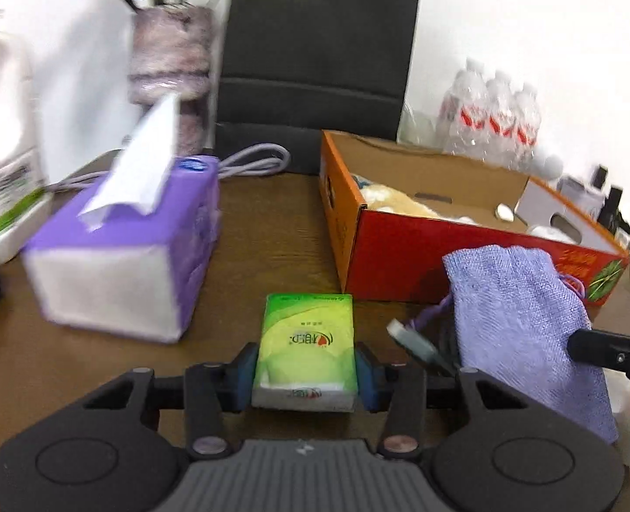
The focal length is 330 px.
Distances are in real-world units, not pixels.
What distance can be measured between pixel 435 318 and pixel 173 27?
452 mm

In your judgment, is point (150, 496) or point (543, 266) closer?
point (150, 496)

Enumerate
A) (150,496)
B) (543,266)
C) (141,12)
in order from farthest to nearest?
(141,12), (543,266), (150,496)

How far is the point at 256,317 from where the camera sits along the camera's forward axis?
20.0cm

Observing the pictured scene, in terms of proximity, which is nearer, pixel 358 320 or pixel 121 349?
pixel 121 349

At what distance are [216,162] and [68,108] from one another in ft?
1.704

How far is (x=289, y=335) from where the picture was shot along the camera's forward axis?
14.9 cm

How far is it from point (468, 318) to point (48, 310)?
0.806 feet

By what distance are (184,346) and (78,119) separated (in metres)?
0.593

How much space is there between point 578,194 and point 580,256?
17.93 inches

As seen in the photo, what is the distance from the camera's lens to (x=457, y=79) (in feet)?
1.502

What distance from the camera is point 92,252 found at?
134 mm

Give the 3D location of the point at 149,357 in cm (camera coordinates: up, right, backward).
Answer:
(-5.6, -9.2, -15.9)

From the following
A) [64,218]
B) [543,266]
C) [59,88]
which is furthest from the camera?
[59,88]

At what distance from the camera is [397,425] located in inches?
2.61

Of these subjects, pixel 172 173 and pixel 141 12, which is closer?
pixel 172 173

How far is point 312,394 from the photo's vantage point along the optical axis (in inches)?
4.99

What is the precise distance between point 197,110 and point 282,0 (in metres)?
0.197

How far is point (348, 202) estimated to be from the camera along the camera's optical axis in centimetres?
21.6

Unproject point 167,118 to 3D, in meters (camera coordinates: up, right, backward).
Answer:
(0.091, -0.095, -0.185)

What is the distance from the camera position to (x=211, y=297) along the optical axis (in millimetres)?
209

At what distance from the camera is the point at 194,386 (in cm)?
8.2

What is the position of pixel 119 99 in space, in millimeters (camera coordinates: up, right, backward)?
(292, -354, -468)
